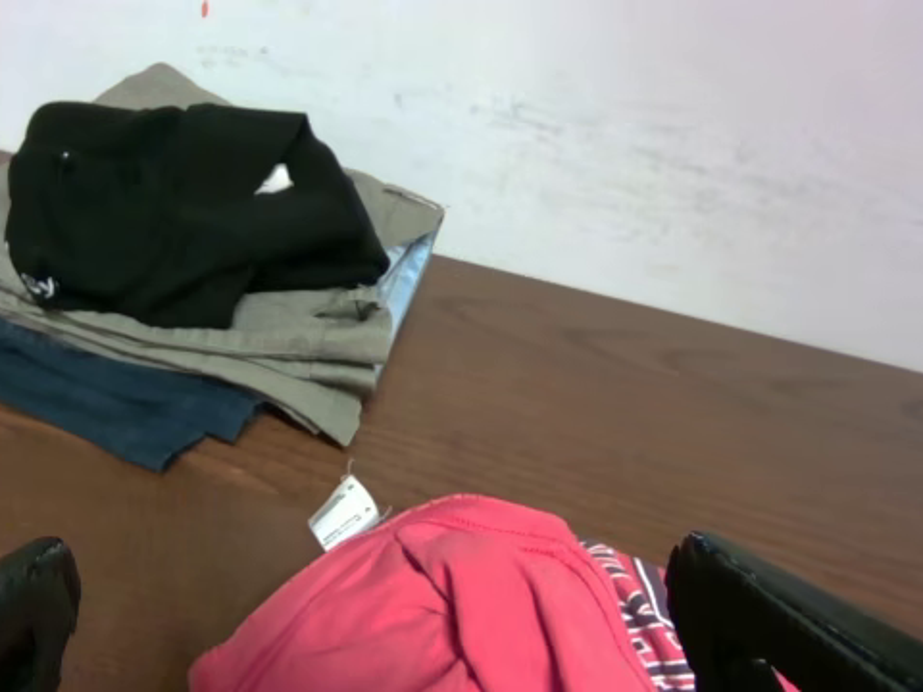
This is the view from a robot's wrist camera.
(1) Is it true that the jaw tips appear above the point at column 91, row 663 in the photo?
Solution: yes
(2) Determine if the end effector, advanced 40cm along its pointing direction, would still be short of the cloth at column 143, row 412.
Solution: no
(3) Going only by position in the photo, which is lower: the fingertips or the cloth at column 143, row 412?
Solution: the fingertips
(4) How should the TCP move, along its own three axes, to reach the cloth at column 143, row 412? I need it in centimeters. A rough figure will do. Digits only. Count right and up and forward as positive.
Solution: [-12, -10, 21]
